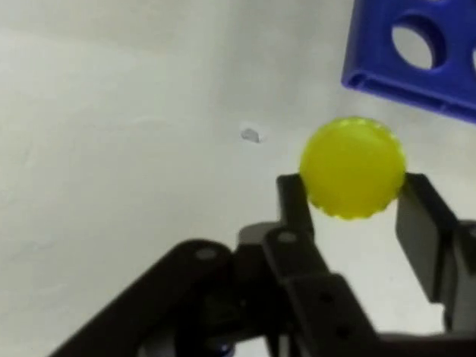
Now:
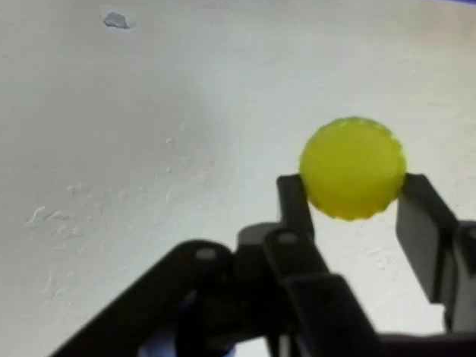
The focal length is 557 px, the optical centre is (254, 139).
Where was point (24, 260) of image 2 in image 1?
hidden
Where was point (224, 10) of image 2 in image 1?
hidden
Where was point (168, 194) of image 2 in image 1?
hidden
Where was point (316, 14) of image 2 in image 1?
[421, 153]
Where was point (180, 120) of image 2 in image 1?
hidden
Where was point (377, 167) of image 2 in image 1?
moved
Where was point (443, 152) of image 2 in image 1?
out of view
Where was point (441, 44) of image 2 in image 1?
out of view
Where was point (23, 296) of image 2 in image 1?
out of view
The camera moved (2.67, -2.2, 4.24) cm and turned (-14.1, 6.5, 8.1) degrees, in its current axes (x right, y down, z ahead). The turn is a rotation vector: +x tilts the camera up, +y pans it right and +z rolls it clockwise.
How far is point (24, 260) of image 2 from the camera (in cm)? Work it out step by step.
Same point in image 1: hidden, so can't triangulate
Depth ≈ 27.9 cm
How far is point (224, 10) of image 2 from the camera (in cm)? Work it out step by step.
Same point in image 1: hidden, so can't triangulate
Depth ≈ 32.7 cm
